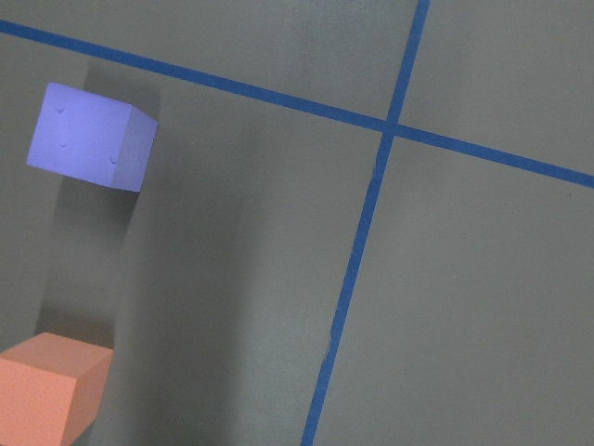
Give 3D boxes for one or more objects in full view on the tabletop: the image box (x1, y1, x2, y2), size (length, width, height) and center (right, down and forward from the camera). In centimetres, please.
- purple cube: [27, 83, 158, 191]; [6.5, 5.9, 6.2]; [-15.0, -6.2, 32.8] cm

